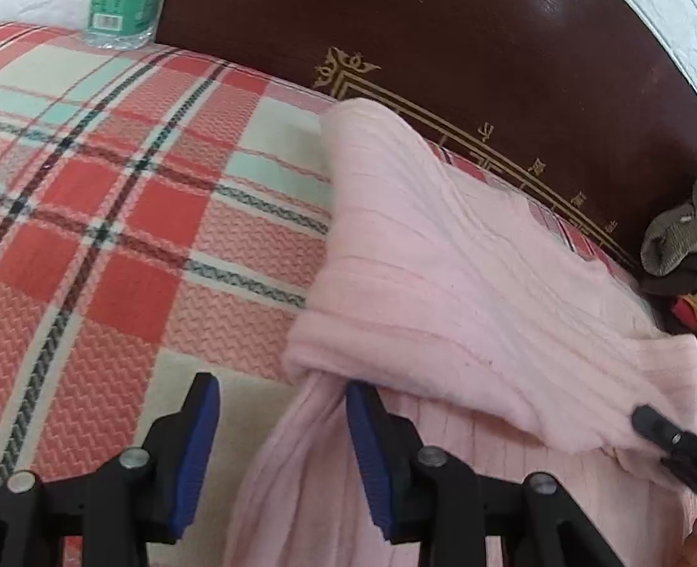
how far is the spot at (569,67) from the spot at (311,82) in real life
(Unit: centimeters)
about 24.5 centimeters
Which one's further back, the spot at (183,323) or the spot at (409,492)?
the spot at (183,323)
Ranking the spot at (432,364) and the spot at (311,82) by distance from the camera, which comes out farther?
the spot at (311,82)
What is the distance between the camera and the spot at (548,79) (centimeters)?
about 29.2 centimeters
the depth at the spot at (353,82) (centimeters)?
about 31.6 centimeters
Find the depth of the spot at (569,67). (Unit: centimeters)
about 27.9 centimeters
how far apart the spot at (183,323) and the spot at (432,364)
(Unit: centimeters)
about 9.4 centimeters
